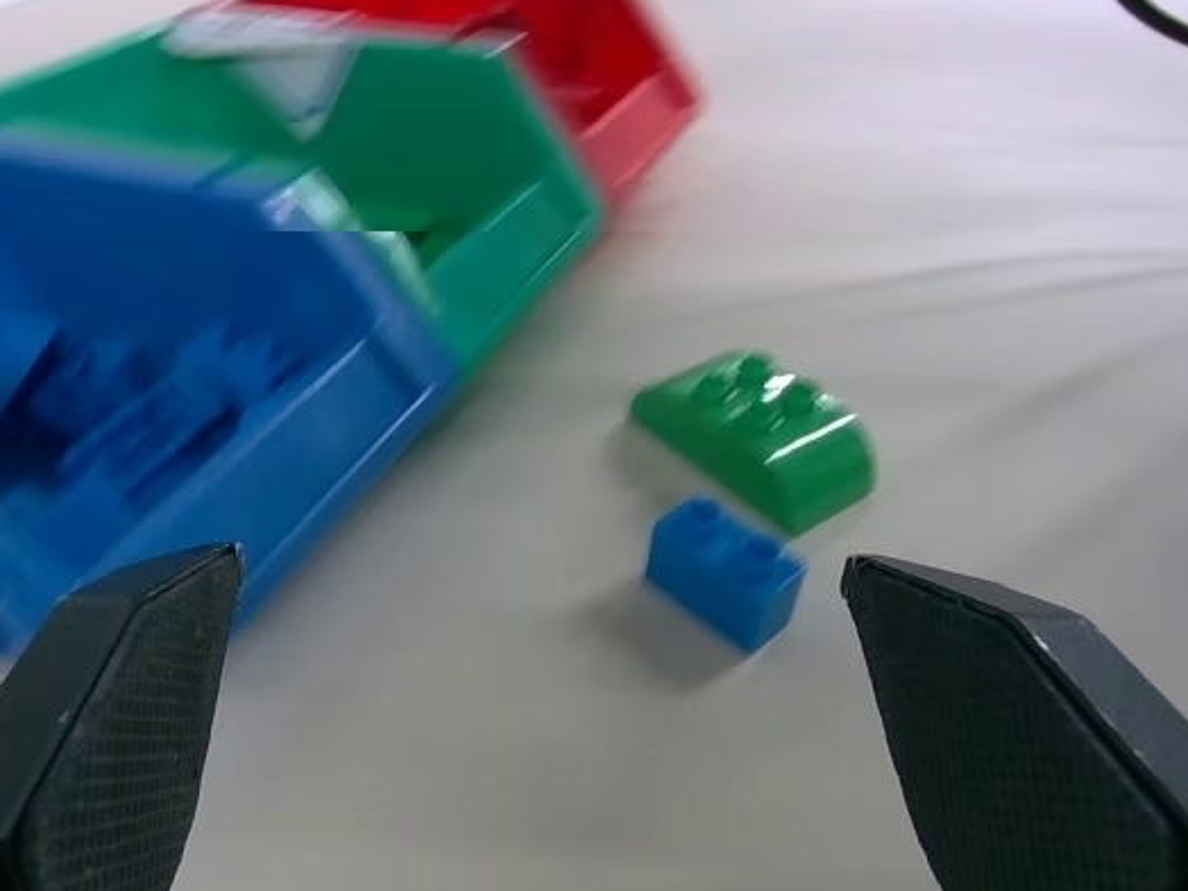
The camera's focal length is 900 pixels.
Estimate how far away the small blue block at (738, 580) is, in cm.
19.8
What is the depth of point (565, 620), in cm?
21.1
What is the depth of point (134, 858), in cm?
7.1
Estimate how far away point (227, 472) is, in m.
0.175
